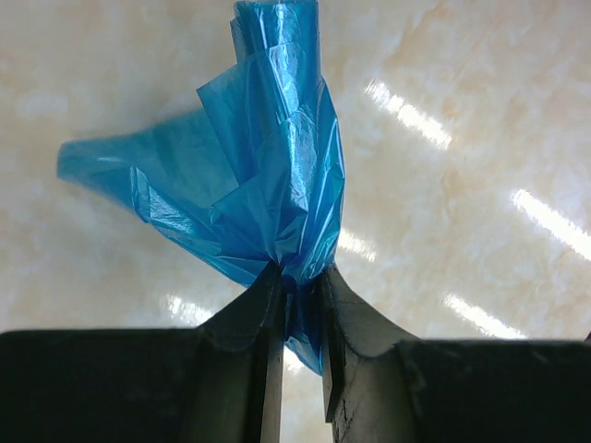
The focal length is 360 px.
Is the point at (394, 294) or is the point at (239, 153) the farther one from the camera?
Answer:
the point at (394, 294)
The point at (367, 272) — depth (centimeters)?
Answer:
approx. 24.6 cm
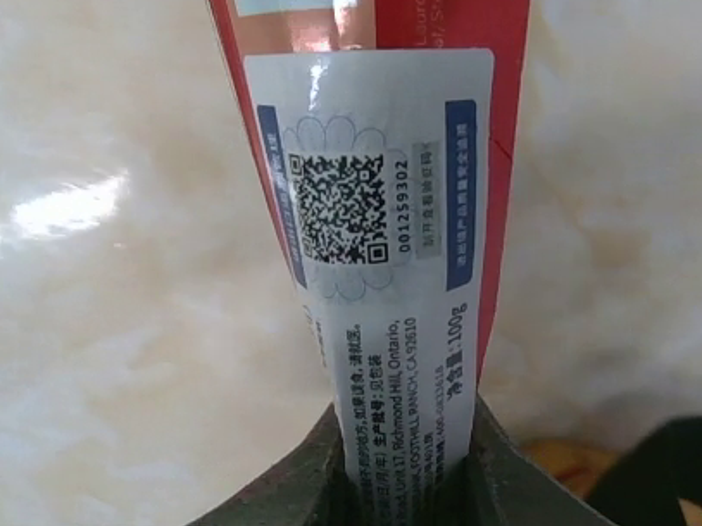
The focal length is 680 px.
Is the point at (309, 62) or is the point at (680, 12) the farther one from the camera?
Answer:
the point at (680, 12)
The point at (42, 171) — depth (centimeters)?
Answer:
approx. 16.6 cm
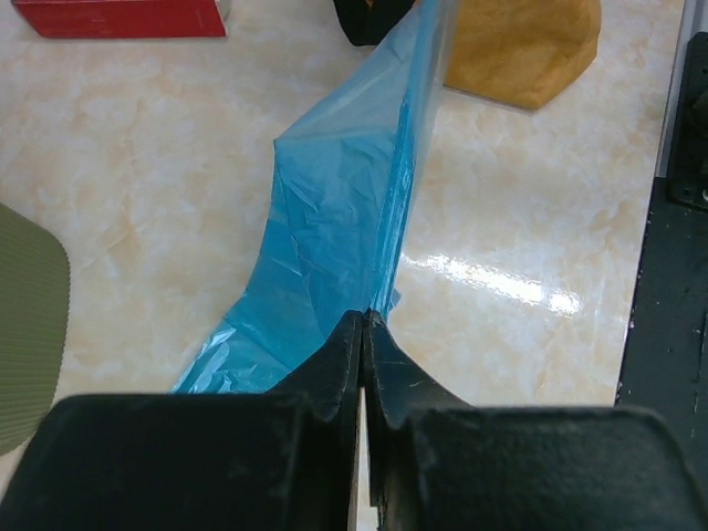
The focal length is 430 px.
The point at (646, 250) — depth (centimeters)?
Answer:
approx. 39.7 cm
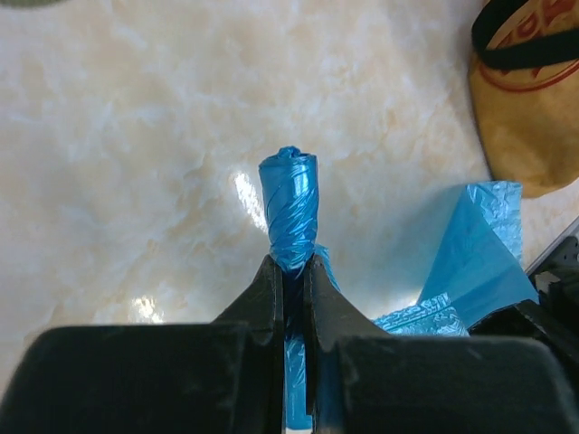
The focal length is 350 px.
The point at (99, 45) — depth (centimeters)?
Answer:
approx. 24.7 cm
